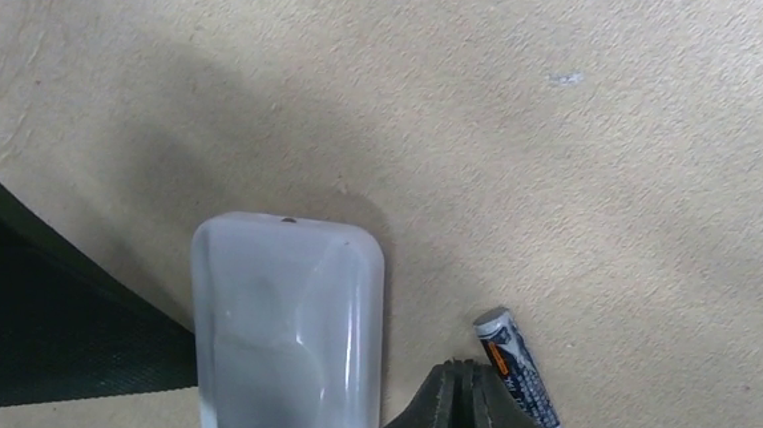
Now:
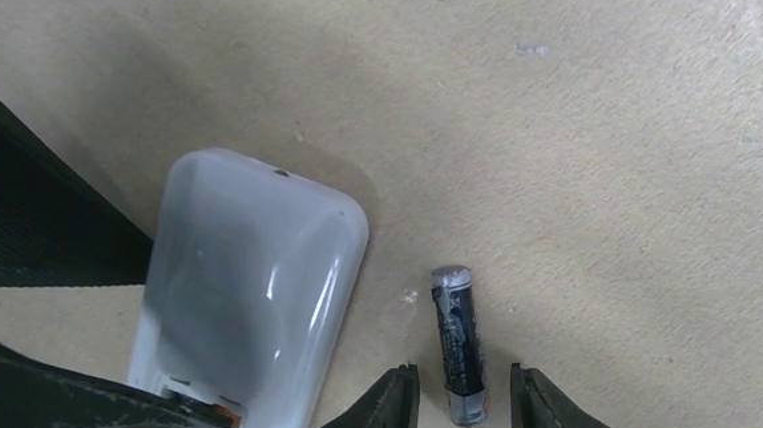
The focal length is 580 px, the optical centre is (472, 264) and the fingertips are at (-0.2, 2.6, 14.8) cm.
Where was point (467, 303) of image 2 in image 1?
[520, 343]
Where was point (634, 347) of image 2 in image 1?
[705, 376]
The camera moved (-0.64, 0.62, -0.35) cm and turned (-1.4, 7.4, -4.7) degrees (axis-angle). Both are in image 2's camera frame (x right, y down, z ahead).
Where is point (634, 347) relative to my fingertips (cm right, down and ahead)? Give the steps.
Match in image 1: (705, 376)
Lens distortion: small
Without the rotation = (705, 376) rotated by (1.4, -7.4, 4.7) degrees = (612, 372)
Parallax in y = 372 − 347 = 25 px
Pixels from centre = 372 − 264 = 108 px
Depth = (focal length × move down − pixels from centre × move ahead) ÷ parallax = (580 × 0.62 − 108 × (-0.35)) ÷ 25 = (359.6 − (-37.8)) ÷ 25 = 397.4 ÷ 25 = 15.9 cm
Right of the camera = (x − centre x) × depth ÷ focal length = (634 − 472) × 15.9 ÷ 580 = 4.4 cm
Down from the camera = (y − centre y) × depth ÷ focal length = (347 − 264) × 15.9 ÷ 580 = 2.3 cm
From the fingertips = (right, down, depth) − fingertips = (4.4, 2.3, 15.9) − (-0.2, 2.6, 14.8) = (4.6, -0.3, 1.1) cm
Is that point where the fingertips would close? maybe
